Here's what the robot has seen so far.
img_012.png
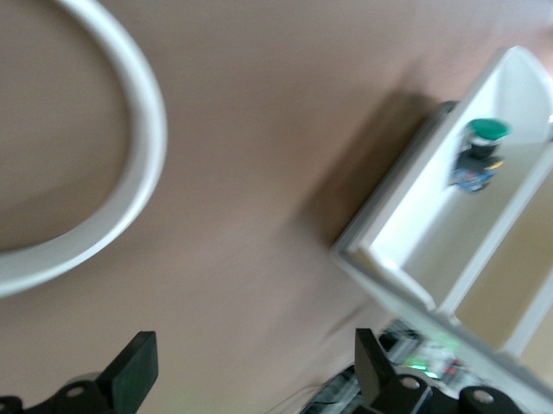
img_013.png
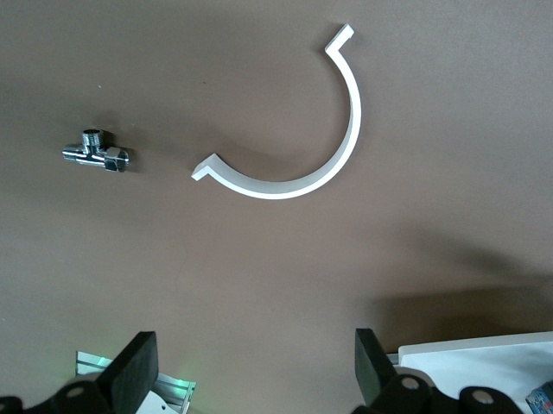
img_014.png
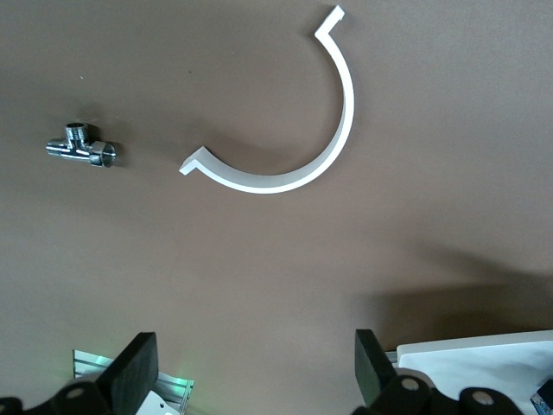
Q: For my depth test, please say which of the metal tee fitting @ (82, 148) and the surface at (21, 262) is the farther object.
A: the surface at (21, 262)
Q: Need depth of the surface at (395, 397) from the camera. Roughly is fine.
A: 98 mm
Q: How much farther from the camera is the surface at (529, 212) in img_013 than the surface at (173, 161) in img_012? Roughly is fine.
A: 114 mm
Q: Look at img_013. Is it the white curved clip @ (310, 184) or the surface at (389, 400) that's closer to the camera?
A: the surface at (389, 400)
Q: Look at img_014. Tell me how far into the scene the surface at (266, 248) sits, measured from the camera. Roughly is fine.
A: 386 mm
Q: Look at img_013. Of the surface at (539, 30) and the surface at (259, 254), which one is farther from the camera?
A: the surface at (259, 254)
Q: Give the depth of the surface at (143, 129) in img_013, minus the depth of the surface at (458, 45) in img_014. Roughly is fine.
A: 69 mm
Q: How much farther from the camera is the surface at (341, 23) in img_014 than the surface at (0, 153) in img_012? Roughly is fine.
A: 96 mm
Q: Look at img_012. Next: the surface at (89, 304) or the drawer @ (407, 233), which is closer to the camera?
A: the surface at (89, 304)
